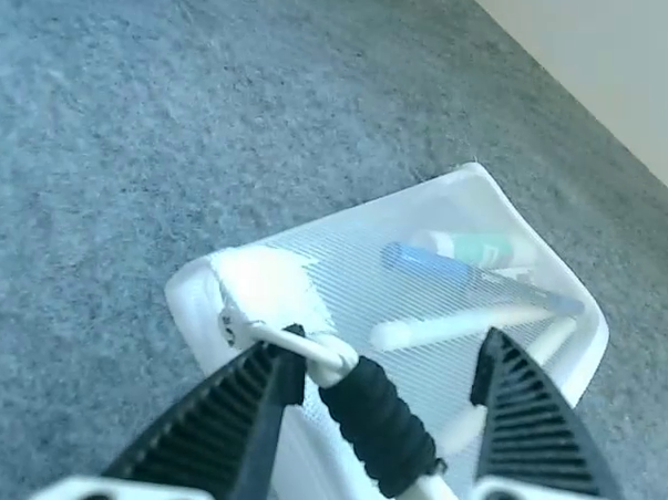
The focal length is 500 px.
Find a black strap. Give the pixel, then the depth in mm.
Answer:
(377, 415), 113 mm

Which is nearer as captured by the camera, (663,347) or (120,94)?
(120,94)

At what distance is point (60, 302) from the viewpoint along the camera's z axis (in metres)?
0.19

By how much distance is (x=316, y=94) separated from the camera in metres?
0.31

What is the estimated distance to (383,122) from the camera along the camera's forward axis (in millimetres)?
316

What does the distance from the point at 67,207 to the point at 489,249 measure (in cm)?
20.5

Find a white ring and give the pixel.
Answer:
(314, 351)

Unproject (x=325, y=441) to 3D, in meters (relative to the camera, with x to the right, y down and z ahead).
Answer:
(-0.003, 0.059, 0.155)

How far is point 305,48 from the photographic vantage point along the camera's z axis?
327mm

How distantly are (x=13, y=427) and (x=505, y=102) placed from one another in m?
0.36

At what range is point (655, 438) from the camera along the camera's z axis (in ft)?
0.85

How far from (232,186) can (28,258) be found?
0.09 metres

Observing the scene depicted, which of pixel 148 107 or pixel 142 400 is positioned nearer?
pixel 142 400

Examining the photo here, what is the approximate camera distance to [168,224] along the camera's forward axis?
22.3 centimetres

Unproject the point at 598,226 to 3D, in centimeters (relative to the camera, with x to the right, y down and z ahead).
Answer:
(18.2, -1.6, 34.1)

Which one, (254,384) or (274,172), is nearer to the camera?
(254,384)

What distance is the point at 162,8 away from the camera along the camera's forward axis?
0.975ft

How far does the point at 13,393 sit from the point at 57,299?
3.6 centimetres

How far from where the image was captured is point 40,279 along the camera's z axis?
191mm
